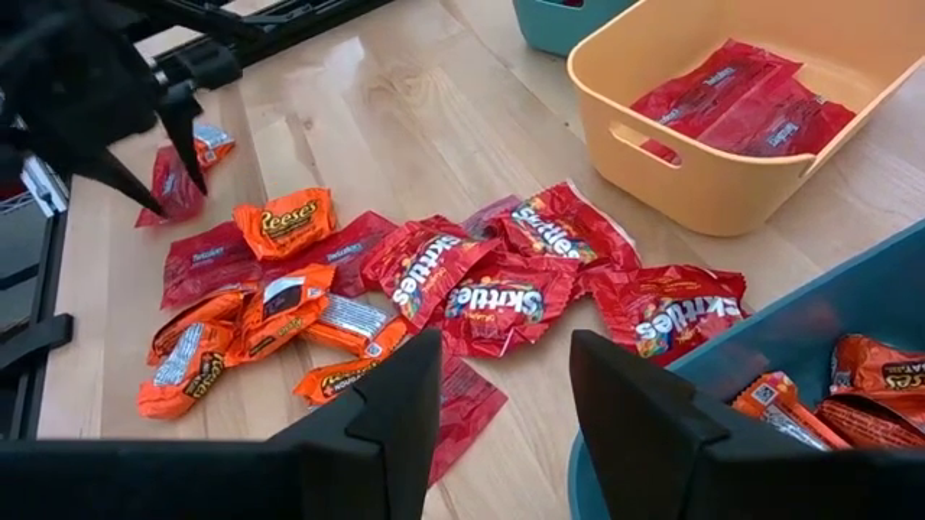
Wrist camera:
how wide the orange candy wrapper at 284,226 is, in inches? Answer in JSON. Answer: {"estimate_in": 2.5}
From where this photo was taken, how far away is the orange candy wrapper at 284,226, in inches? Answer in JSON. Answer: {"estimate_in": 13.3}
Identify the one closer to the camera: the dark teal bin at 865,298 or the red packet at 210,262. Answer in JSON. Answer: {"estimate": "dark teal bin"}
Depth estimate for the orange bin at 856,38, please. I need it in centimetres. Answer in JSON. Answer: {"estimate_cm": 30.8}
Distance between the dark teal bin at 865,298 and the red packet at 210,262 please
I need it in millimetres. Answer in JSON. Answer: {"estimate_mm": 388}
